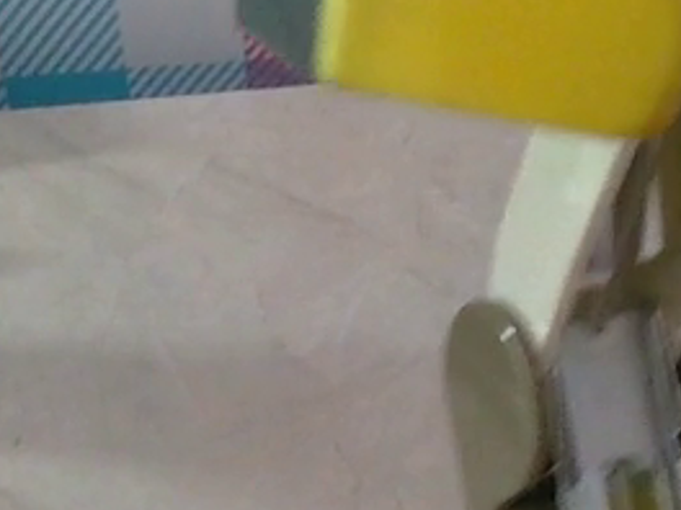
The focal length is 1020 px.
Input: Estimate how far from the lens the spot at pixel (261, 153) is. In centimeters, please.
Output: 63.8 cm
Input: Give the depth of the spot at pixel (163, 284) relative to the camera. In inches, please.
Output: 20.6 in
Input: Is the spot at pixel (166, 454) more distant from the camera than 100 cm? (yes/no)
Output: No
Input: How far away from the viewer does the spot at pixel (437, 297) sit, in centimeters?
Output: 51.5 cm
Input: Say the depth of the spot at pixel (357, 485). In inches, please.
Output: 16.1 in
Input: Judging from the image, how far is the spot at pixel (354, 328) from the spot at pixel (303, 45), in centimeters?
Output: 38.8 cm
